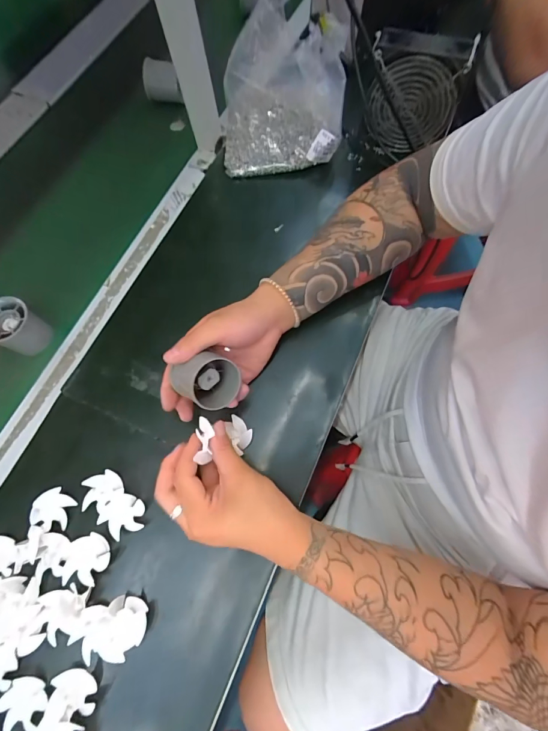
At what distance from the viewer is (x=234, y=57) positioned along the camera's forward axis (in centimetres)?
49.1

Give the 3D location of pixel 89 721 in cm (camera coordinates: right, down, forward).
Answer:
(-16.2, 31.2, 29.7)

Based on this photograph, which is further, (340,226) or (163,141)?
(163,141)

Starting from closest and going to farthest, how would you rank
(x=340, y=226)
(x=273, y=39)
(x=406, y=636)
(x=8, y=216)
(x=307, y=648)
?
(x=406, y=636)
(x=340, y=226)
(x=307, y=648)
(x=273, y=39)
(x=8, y=216)

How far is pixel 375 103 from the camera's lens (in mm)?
455

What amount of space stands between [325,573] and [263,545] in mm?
58

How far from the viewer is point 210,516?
280mm

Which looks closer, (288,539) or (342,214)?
(288,539)

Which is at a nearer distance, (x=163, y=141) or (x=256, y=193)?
(x=256, y=193)

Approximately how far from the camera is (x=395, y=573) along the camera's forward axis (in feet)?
0.998

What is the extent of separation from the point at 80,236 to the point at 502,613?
2.593ft

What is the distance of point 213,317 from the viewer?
33.3 centimetres

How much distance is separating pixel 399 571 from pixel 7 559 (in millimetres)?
378

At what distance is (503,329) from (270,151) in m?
0.407

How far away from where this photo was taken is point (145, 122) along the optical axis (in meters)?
0.576

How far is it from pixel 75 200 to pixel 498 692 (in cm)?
82.7

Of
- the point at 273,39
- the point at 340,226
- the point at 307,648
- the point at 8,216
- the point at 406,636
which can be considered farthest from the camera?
the point at 8,216

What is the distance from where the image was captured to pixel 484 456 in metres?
0.307

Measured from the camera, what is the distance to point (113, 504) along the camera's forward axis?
0.348 meters

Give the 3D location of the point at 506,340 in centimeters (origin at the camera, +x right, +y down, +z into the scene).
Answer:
(18.9, -2.0, 27.5)

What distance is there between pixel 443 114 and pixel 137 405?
0.539 meters

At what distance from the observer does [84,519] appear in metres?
0.345

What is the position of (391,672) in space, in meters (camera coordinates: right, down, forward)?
(0.138, 0.362, 0.398)
